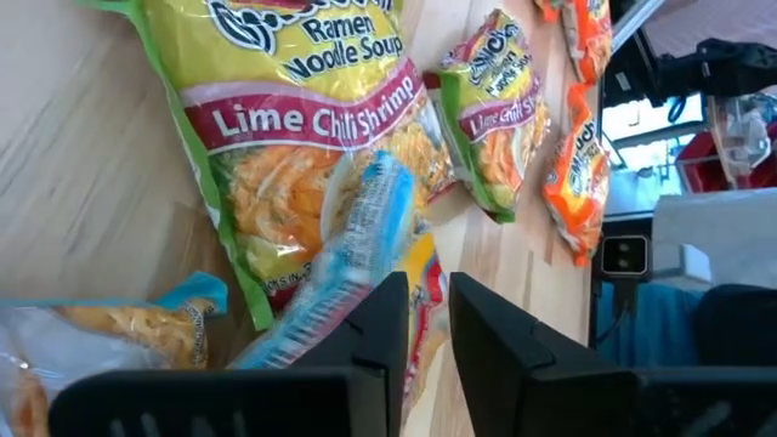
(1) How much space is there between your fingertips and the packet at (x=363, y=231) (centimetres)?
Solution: About 3.3 centimetres.
